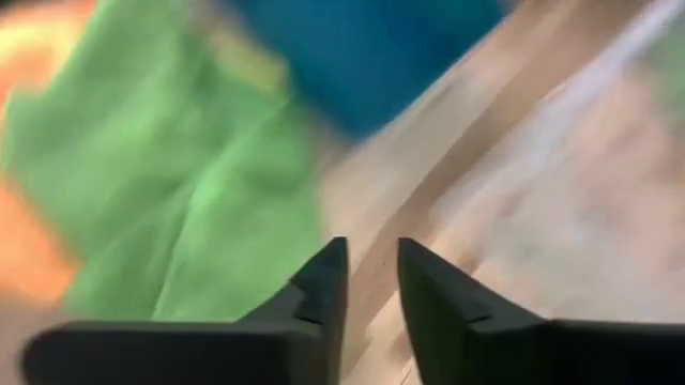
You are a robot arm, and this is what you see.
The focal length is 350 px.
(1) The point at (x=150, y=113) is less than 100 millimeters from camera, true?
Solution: Nope.
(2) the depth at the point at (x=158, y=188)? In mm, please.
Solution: 235
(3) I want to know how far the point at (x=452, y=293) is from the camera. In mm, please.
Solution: 69
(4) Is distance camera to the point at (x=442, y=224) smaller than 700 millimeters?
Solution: Yep.
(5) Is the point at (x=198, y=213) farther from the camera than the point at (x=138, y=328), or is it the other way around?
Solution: point at (x=198, y=213)
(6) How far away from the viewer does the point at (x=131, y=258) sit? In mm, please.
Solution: 232
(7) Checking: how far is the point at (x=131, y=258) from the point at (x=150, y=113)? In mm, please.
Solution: 100
